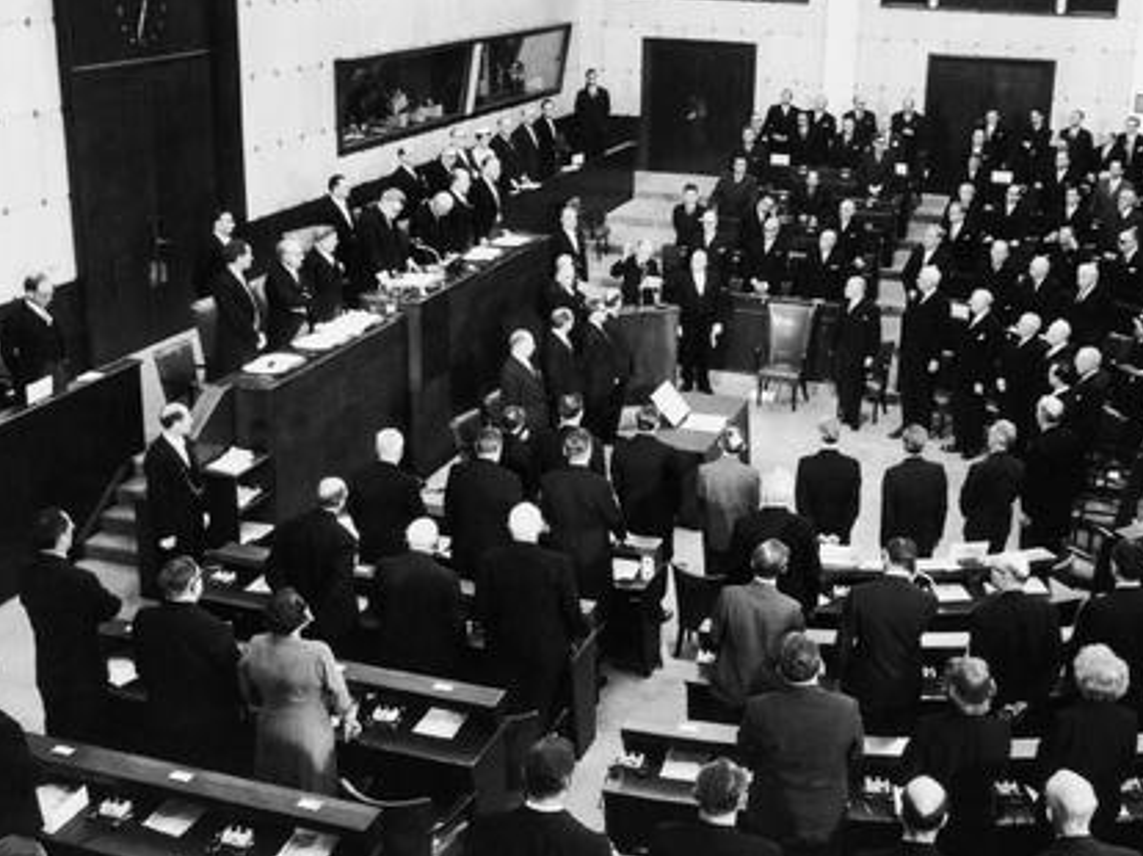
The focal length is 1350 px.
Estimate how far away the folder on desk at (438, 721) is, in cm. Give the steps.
Edges: (418, 719), (461, 729)
Physical size ≈ 21.5 cm
Size in pixels = √((461 − 418)² + (729 − 719)²) = 44 px
Depth = focal length × physical size ÷ size in pixels = 1350 × 21.5 ÷ 44 = 659.7 cm
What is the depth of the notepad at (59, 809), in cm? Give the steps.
Edges: (37, 799), (89, 799)
Physical size ≈ 22.4 cm
Size in pixels = 89 − 37 = 52 px
Depth = focal length × physical size ÷ size in pixels = 1350 × 22.4 ÷ 52 = 581.5 cm
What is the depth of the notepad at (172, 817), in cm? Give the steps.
Edges: (141, 823), (202, 808)
Physical size ≈ 26.9 cm
Size in pixels = √((202 − 141)² + (823 − 808)²) = 63 px
Depth = focal length × physical size ÷ size in pixels = 1350 × 26.9 ÷ 63 = 576.4 cm
